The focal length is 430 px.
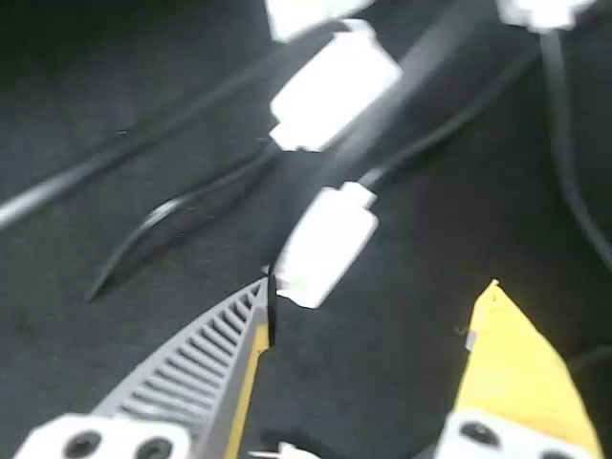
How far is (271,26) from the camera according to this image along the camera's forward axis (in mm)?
203

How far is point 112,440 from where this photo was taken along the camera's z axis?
7.0cm

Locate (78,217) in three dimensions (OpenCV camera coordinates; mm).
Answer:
(-107, -3, 215)

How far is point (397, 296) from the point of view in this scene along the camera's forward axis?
0.659 ft

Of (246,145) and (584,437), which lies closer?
(584,437)

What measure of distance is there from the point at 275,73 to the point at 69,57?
0.103 metres

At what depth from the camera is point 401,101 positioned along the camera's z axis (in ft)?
0.650

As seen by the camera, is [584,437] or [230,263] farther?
[230,263]

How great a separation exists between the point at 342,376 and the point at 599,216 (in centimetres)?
13.4

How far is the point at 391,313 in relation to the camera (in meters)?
0.201

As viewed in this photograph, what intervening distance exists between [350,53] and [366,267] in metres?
0.094

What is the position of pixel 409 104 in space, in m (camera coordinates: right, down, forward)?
(0.052, -0.054, 0.198)

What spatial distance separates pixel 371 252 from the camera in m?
0.201

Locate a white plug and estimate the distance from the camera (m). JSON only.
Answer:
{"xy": [325, 244], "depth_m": 0.182}

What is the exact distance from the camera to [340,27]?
7.51 inches

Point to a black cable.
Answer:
[411, 147]

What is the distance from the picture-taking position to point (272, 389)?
0.208 metres

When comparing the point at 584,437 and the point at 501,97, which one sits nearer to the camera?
the point at 584,437

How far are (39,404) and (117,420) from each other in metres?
0.186
